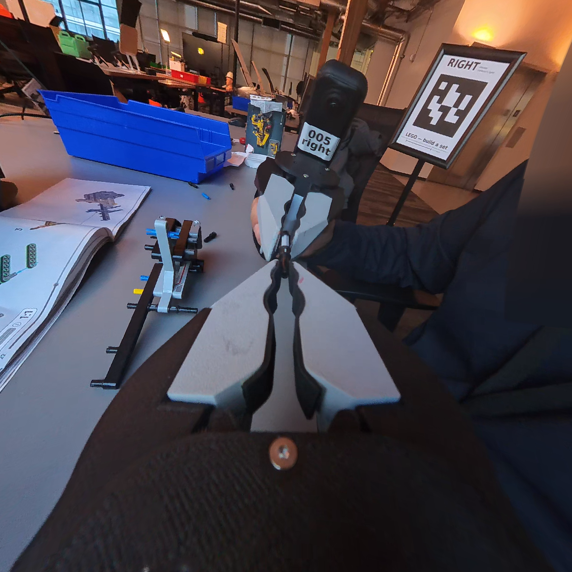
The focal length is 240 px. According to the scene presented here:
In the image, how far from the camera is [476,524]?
0.041 metres

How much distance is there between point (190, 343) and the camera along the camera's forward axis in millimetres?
80

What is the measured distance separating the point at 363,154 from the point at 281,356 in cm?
119.7

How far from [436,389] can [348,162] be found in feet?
4.223

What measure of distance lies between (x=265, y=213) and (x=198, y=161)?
36.7 cm

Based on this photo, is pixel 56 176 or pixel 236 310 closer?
pixel 236 310

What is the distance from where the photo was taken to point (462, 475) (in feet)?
0.165

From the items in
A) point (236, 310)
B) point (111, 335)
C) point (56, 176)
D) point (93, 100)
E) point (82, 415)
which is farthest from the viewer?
point (93, 100)

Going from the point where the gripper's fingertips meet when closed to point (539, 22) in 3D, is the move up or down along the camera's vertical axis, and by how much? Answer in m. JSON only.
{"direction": "up", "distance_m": 4.002}

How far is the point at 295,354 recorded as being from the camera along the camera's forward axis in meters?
0.077

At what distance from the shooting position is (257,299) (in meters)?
0.100

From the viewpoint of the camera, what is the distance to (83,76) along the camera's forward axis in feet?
6.352

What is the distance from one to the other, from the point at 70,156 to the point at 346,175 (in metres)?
0.926

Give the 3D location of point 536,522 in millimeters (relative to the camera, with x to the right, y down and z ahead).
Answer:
(175, 166, 168)

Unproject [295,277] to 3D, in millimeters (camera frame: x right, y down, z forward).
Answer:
(5, -4, 118)

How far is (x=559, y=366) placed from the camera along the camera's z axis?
18.6 cm

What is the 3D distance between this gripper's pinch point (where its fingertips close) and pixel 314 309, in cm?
6.3

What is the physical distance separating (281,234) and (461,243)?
30.9cm

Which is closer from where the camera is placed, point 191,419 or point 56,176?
point 191,419

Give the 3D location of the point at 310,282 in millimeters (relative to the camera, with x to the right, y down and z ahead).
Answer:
(11, -2, 111)

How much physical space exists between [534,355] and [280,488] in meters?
0.258

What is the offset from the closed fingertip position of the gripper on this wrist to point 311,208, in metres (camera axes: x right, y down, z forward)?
(0.022, -0.053, 0.059)

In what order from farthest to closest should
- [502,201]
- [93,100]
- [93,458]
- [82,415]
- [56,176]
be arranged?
[93,100], [56,176], [502,201], [82,415], [93,458]

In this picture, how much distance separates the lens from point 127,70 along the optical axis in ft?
8.345

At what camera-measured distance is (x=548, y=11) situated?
11.733 feet

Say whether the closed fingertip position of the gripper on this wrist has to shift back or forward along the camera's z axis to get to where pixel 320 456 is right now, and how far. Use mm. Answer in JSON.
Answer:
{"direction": "back", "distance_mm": 103}
